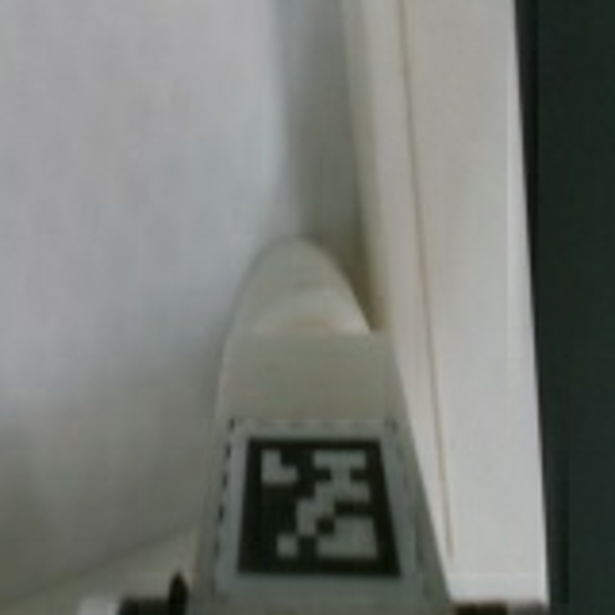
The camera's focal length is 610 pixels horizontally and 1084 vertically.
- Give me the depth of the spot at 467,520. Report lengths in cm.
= 13.2
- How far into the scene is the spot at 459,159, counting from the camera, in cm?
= 11.9
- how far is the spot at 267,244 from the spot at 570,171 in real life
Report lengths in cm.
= 7.5
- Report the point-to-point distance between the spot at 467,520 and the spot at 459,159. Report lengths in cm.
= 4.4
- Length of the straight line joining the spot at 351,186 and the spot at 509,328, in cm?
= 4.0
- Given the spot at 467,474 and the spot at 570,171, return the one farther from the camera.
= spot at 570,171
